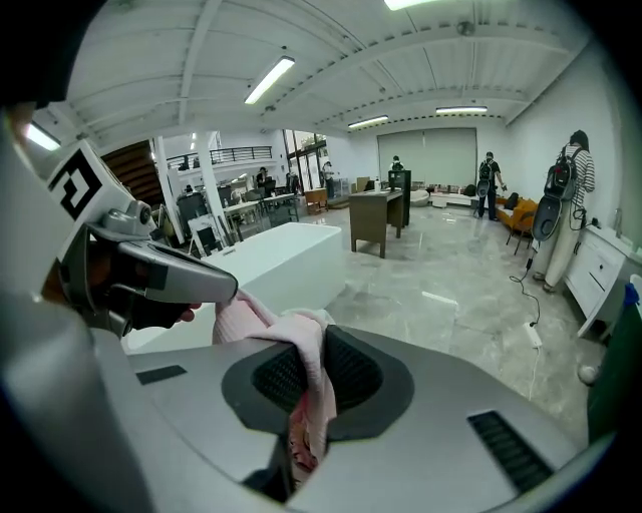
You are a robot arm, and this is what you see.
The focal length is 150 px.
<question>The surface at (273, 217) is how far from the camera?</question>
<answer>396 centimeters</answer>
<question>Tell me the distance from the camera to the surface at (294, 241).</question>
<answer>109 centimeters</answer>
<question>Work out which of the surface at (439, 203) and the surface at (282, 150) is closer to the camera.</question>
<answer>the surface at (439, 203)</answer>
